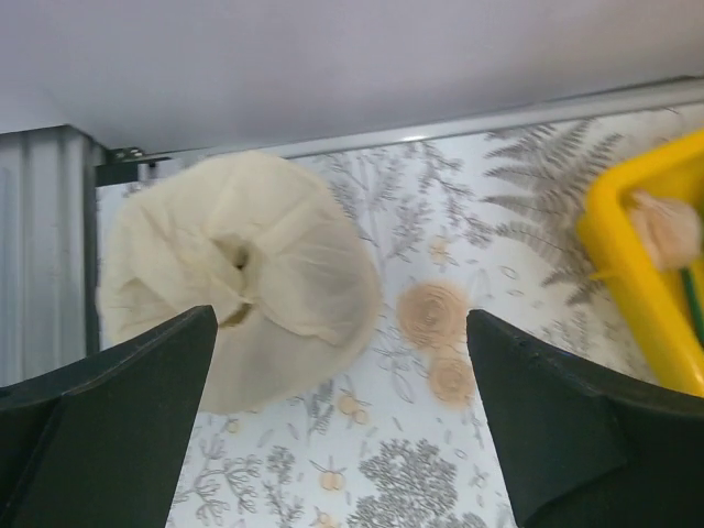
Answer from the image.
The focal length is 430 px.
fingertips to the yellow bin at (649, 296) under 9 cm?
No
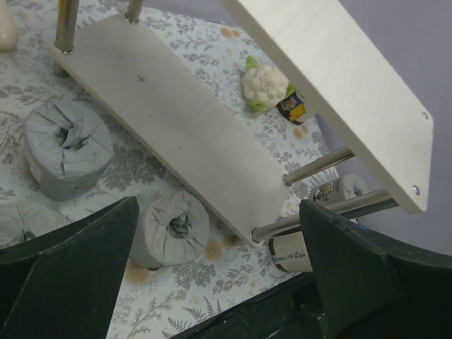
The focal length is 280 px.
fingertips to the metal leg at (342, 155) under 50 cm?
Yes
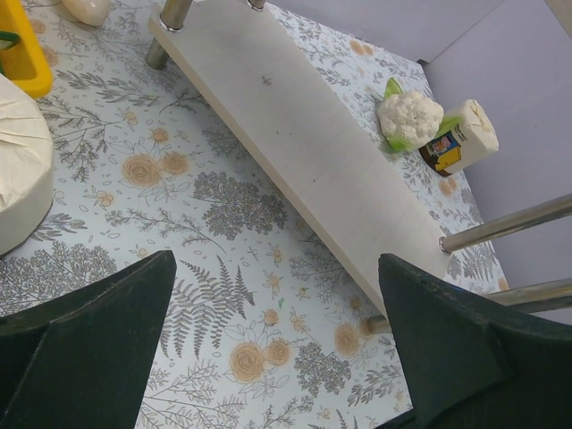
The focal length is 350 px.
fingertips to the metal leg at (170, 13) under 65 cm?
Yes
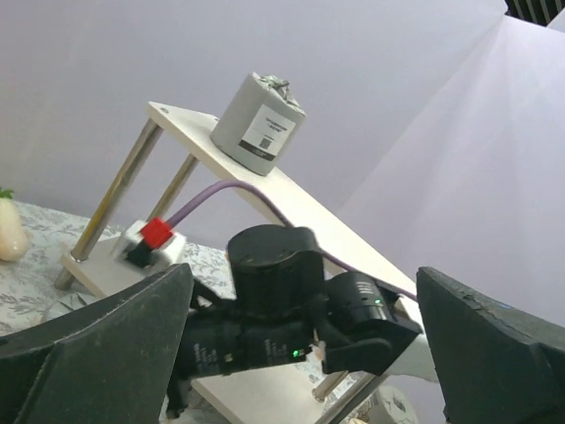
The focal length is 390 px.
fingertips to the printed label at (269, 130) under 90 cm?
Yes
